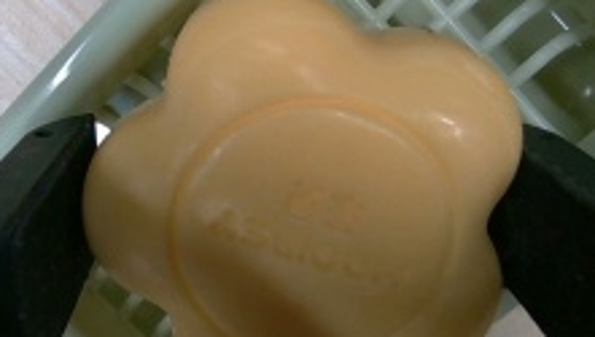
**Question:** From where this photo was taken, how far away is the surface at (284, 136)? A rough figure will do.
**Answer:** approximately 7 centimetres

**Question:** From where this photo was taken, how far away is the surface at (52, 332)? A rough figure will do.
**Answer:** approximately 8 centimetres

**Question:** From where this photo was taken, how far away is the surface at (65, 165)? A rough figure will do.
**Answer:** approximately 8 centimetres

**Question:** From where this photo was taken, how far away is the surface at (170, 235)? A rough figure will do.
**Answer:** approximately 8 centimetres

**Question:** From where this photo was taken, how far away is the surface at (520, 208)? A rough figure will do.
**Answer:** approximately 9 centimetres

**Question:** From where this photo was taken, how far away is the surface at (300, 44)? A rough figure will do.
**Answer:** approximately 7 centimetres

